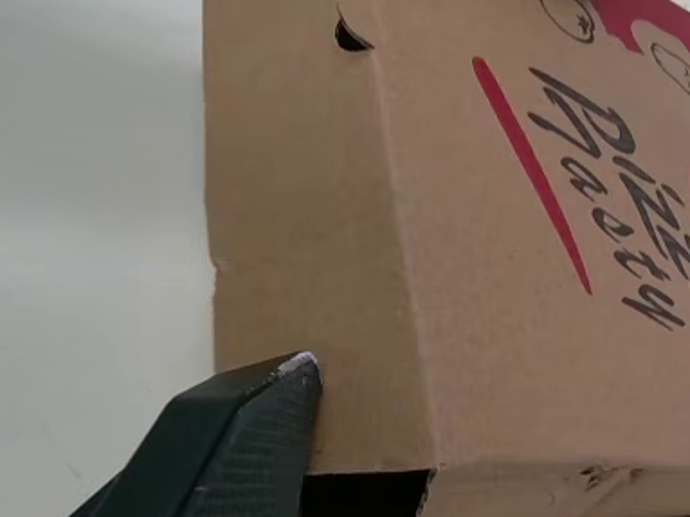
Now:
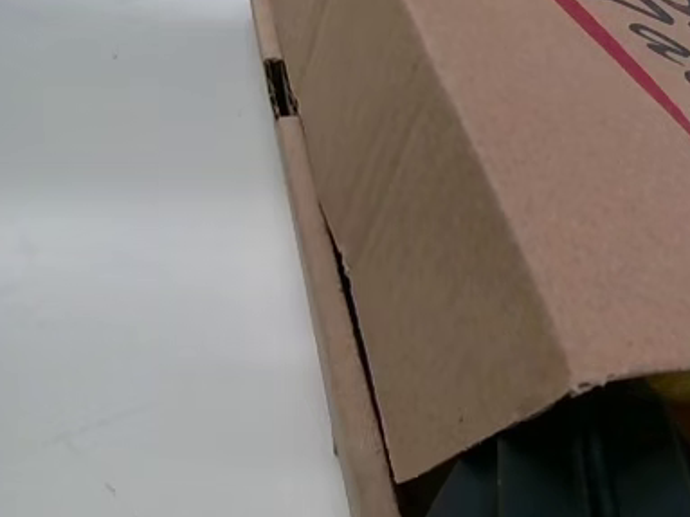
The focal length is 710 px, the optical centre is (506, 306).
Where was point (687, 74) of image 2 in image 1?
[594, 211]
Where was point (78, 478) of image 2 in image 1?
[40, 447]
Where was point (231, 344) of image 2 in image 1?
[187, 351]
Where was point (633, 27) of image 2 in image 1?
[563, 162]
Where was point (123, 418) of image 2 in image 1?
[85, 401]
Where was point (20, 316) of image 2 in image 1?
[7, 297]
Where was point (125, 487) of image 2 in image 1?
[80, 461]
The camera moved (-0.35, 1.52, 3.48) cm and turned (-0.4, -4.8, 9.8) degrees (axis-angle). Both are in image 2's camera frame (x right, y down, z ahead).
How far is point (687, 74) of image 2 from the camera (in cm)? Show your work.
Match in image 1: (594, 211)
Lens distortion: small
Corrected for the turn = (594, 211) rotated by (0.4, 4.8, -9.8) degrees = (637, 186)
Parallax in y = 186 − 74 = 112 px
Pixels from centre = 186 − 306 = -120 px
Depth = (focal length × move down − pixels from centre × move ahead) ÷ parallax = (710 × 1.52 − (-120) × 3.48) ÷ 112 = (1079.2 − (-417.6)) ÷ 112 = 1496.8 ÷ 112 = 13.4 cm
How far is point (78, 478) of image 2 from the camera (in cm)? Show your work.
Match in image 1: (40, 447)
Lens distortion: small
Corrected for the turn = (40, 447) rotated by (0.4, 4.8, -9.8) degrees = (149, 504)
Parallax in x = 149 − 78 = 71 px
Pixels from centre = 149 − 506 = -357 px
Depth = (focal length × move right − pixels from centre × move ahead) ÷ parallax = (710 × (-0.35) − (-357) × 3.48) ÷ 71 = (-248.5 − (-1242.36)) ÷ 71 = 993.86 ÷ 71 = 14.0 cm
